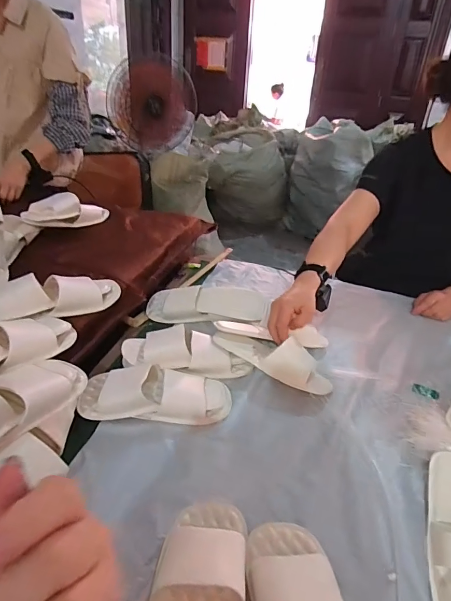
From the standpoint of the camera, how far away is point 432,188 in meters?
1.03

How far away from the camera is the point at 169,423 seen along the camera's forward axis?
613 mm

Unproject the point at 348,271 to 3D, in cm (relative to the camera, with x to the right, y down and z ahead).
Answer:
(40.1, -9.4, 127.6)

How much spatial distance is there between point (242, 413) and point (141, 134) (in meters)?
2.23

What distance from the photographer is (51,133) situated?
116.5 centimetres

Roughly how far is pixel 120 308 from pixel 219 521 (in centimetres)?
42.4

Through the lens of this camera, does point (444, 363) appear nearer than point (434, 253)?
Yes

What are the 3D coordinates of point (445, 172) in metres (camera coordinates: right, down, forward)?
(0.568, -0.330, 1.007)

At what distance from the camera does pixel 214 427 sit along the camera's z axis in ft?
2.03

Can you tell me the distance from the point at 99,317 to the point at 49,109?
781 millimetres

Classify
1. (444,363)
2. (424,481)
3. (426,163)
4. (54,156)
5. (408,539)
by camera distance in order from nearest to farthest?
(408,539)
(424,481)
(444,363)
(426,163)
(54,156)

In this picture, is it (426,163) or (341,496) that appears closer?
(341,496)

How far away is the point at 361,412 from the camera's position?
2.184ft

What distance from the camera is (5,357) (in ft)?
1.74

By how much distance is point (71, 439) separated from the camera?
580 mm

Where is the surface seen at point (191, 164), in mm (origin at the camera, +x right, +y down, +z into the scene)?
(-152, -608, 1743)

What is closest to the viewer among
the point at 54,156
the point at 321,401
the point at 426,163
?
the point at 321,401

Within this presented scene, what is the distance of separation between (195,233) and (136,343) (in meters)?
0.46

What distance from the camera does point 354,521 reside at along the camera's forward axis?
505 millimetres

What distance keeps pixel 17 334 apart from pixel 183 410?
0.868ft

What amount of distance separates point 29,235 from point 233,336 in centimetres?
53.7

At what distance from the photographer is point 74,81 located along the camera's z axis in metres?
1.14

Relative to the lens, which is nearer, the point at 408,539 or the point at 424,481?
the point at 408,539
